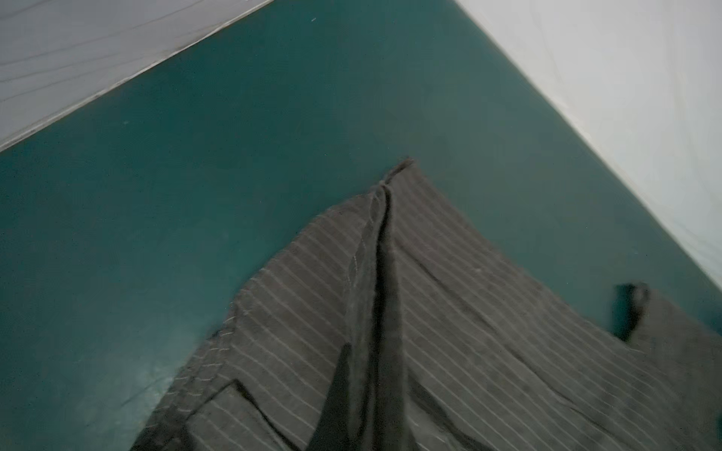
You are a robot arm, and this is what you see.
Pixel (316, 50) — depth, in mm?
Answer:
315 mm
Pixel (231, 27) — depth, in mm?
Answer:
290 mm
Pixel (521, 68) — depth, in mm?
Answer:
404 mm
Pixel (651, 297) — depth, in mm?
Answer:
373 mm
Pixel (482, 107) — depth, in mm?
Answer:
371 mm
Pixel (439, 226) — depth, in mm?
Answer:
301 mm
